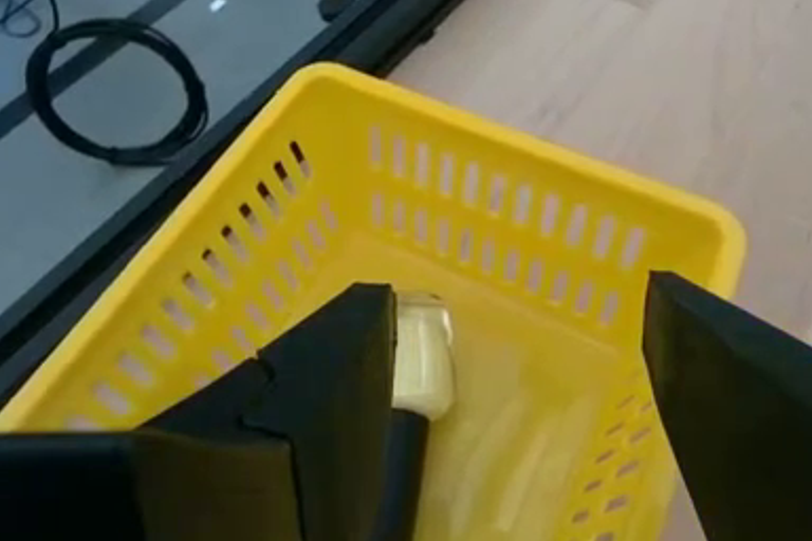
(1) How far forward of the tool tip is the pale bottle seen at (419, 358), along the tool axis? (Unit: centimetres)
Solution: It's 4.6 cm.
(2) How far forward of the tool tip is the yellow tray seen at (491, 246), along the tool axis? (Unit: centimetres)
Solution: It's 6.8 cm.
(3) Up-down offset from the TCP line to the pale bottle seen at (419, 358), per the wrist camera? (Unit: centimetres)
Solution: Estimate: 4.4 cm down.
(4) Is the pale bottle seen at (419, 358) leftwards compared to the claw?
Solution: yes
